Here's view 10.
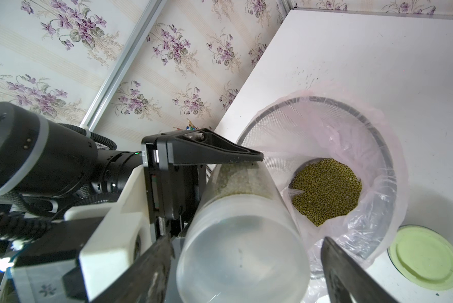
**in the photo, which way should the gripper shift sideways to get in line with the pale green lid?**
right

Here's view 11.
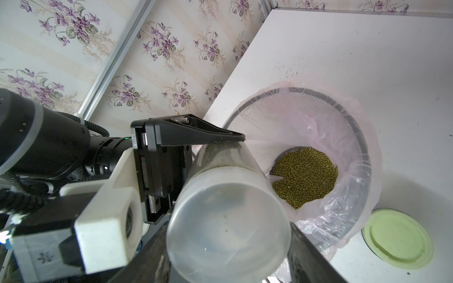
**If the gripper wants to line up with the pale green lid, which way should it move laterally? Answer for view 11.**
right

